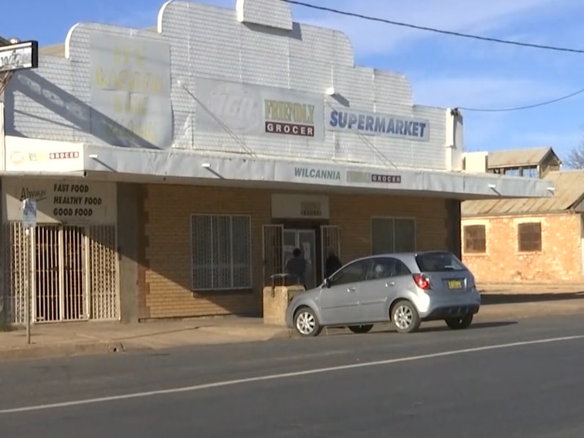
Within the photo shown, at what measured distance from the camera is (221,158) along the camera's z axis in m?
22.9

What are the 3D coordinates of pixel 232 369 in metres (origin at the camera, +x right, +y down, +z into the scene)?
(-0.84, 2.15, 15.00)

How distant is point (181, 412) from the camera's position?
11.0 metres

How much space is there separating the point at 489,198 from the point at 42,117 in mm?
15298

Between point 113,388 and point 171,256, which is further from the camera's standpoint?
point 171,256

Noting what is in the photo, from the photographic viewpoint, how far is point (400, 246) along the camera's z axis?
31.4 m

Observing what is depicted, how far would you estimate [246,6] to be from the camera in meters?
26.1

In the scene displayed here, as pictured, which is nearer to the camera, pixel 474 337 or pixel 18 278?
pixel 474 337

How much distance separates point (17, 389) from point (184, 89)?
12.6 m

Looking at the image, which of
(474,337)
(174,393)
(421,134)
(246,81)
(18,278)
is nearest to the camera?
(174,393)

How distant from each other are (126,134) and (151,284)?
354 cm

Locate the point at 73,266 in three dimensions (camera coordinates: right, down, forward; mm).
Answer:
(-4811, 1052, 23120)

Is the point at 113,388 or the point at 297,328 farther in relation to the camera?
the point at 297,328

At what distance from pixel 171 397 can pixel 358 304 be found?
890 centimetres

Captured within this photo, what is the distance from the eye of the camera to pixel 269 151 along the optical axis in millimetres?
26685

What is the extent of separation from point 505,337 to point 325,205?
11079mm

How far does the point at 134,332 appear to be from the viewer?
21767mm

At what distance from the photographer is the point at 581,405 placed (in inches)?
428

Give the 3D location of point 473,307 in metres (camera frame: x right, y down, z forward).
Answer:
(3.53, 1.72, 20.47)

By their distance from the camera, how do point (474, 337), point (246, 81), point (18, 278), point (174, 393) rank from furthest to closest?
1. point (246, 81)
2. point (18, 278)
3. point (474, 337)
4. point (174, 393)

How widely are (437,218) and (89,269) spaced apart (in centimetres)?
1291

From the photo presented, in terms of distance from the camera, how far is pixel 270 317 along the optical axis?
24.0 meters

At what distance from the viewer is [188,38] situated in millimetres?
24896
